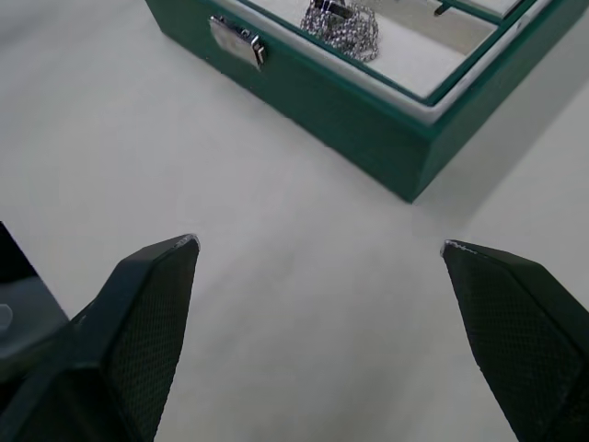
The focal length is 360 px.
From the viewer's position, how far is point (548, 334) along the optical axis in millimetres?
63

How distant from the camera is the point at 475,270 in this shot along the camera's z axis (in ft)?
0.285

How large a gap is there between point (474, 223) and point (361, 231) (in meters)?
0.053

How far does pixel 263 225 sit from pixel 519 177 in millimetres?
128

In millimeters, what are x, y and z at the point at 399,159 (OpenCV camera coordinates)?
(47, -26, 160)

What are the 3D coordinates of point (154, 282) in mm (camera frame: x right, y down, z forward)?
(-28, 13, 70)

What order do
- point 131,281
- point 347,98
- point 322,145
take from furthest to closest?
point 322,145, point 347,98, point 131,281

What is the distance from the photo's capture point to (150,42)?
0.842 feet

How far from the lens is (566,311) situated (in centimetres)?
6.3

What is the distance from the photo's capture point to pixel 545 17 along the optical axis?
155 mm

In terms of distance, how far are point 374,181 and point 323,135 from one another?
0.129 feet

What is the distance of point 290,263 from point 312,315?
2.8 centimetres

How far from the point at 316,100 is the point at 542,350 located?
146 millimetres

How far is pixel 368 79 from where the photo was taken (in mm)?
149

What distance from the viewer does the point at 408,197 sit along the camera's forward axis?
0.175 metres

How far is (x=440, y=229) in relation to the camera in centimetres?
16.7

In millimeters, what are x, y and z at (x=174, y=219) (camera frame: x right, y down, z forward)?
(-64, 1, 191)

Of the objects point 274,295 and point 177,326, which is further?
point 274,295

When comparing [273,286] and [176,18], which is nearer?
[273,286]

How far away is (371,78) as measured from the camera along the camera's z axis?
147mm

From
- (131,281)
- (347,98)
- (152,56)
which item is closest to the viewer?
(131,281)

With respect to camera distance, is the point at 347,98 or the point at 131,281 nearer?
the point at 131,281

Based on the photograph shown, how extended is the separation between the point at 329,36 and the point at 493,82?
3.63 inches
